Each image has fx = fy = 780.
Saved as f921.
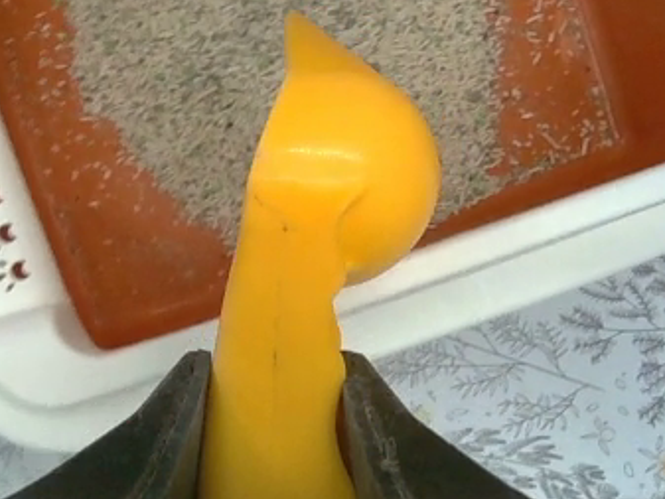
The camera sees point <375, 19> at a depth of 40.5 centimetres.
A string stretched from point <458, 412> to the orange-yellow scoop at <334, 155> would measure 29.1 centimetres.
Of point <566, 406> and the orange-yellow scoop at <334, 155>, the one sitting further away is point <566, 406>.
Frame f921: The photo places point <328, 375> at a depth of 12.6 centimetres.
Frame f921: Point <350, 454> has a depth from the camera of 10.9 centimetres.
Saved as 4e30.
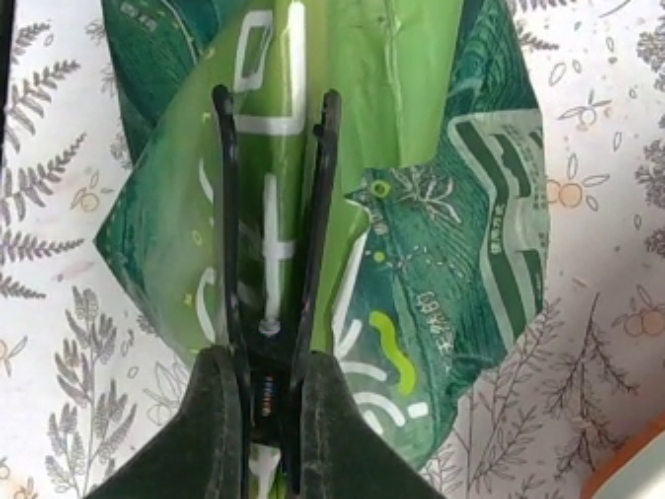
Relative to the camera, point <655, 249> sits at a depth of 31.6 centimetres.
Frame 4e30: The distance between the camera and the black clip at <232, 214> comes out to 13.6 centimetres.
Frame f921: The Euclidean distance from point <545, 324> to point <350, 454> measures 34.9 centimetres.
